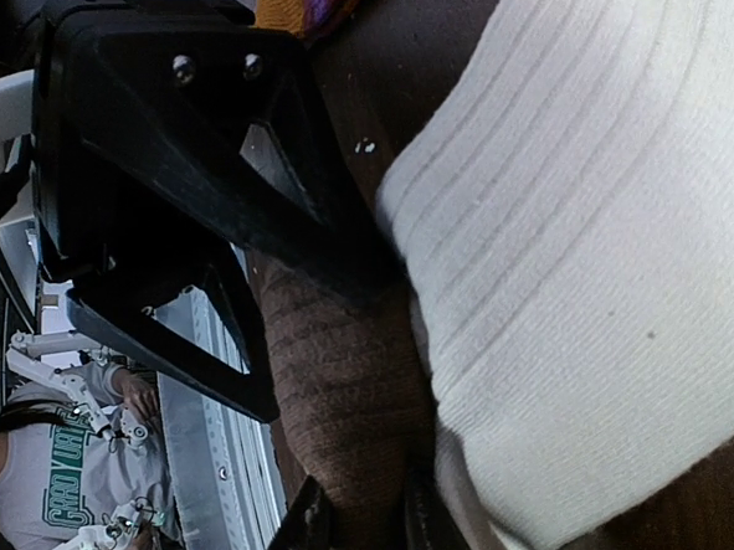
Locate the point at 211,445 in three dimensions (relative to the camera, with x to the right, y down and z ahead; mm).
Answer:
(-118, 131, 292)

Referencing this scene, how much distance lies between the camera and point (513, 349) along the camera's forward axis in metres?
0.069

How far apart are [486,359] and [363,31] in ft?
0.367

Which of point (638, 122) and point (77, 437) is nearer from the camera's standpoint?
point (638, 122)

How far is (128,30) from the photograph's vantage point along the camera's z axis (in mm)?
68

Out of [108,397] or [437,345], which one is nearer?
[437,345]

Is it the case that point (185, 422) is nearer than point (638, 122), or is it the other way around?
point (638, 122)

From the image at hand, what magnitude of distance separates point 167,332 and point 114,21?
8.6 centimetres

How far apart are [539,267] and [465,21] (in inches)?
2.52

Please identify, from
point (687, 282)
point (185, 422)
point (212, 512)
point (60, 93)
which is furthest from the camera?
point (185, 422)

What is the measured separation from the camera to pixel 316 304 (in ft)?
0.288

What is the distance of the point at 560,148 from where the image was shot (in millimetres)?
61

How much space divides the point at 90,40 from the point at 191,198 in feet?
0.131

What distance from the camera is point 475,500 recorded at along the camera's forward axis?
0.074m

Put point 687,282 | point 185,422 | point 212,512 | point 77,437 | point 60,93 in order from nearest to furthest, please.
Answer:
1. point 687,282
2. point 60,93
3. point 212,512
4. point 185,422
5. point 77,437

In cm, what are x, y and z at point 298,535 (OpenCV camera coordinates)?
(-1.2, 4.7, 6.6)

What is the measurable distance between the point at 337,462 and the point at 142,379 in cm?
102.5

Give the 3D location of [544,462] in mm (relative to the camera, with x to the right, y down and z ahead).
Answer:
(31, 33, 64)

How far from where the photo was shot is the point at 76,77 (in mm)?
64

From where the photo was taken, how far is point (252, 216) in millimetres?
76

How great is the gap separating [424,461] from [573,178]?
6.1 centimetres

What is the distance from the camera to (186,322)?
1.086 feet

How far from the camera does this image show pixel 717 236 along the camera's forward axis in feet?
0.139
